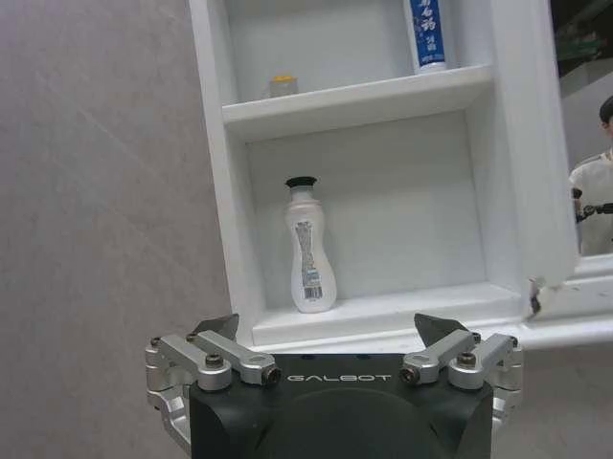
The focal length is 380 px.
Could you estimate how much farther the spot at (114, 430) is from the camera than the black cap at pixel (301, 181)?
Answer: 0.09 m.
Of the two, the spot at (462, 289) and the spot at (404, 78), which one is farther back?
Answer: The spot at (462, 289).
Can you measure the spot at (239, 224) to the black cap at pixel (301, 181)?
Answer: 0.08 m.
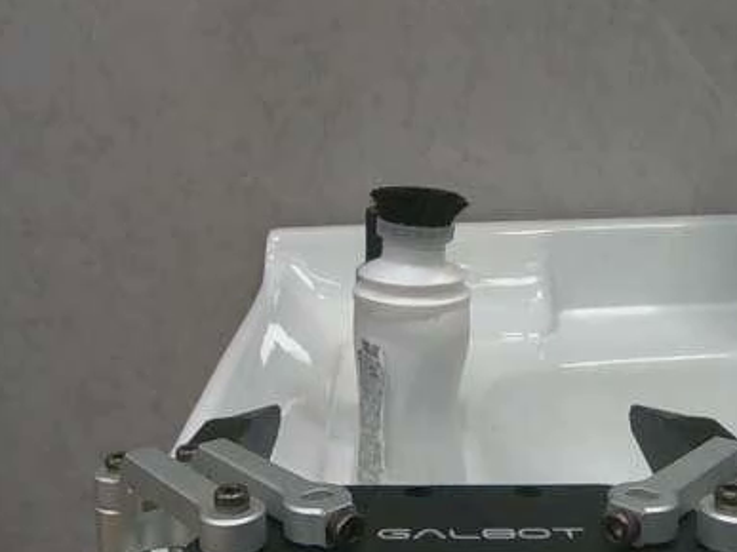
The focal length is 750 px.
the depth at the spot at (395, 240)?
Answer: 0.25 m.
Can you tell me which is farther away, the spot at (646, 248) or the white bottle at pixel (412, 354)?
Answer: The spot at (646, 248).
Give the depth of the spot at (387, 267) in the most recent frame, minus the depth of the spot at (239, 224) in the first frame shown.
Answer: -0.14 m.
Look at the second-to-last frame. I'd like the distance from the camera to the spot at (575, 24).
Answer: 0.34 m.
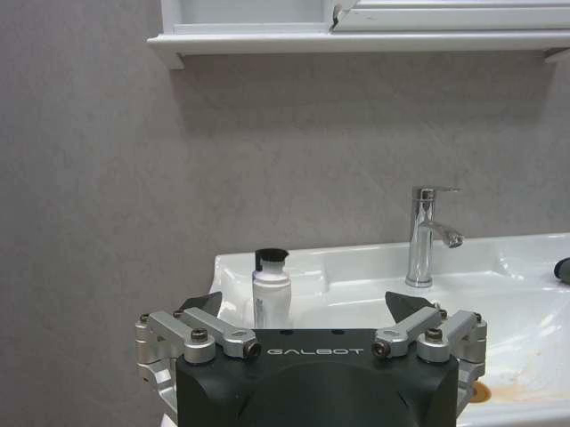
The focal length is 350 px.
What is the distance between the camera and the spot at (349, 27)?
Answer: 0.58 m.
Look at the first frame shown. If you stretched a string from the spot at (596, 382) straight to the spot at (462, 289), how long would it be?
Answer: 0.21 m.
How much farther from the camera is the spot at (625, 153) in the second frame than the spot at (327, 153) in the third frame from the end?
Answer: 0.13 m.
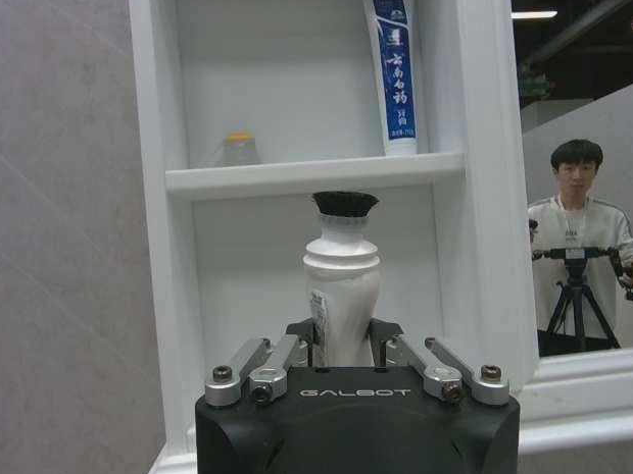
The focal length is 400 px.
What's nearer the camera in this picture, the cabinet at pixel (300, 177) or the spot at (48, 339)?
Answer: The cabinet at pixel (300, 177).
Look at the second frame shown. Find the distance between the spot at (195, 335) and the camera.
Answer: 0.64 m.
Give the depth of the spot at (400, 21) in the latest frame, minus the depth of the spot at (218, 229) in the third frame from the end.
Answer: -0.22 m.
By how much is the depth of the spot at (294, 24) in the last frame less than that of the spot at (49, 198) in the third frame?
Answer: 0.25 m.
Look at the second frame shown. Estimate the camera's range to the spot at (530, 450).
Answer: 0.47 m.
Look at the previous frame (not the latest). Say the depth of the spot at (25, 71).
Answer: 0.66 m.
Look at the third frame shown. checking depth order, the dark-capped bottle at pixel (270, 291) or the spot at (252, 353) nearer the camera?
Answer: The spot at (252, 353).
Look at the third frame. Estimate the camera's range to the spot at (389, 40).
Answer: 0.58 m.
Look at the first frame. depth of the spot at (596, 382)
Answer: 0.45 m.
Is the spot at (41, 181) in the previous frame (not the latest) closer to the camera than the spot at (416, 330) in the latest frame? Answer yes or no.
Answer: No.
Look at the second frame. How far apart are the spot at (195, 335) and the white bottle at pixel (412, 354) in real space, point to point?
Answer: 0.42 m.
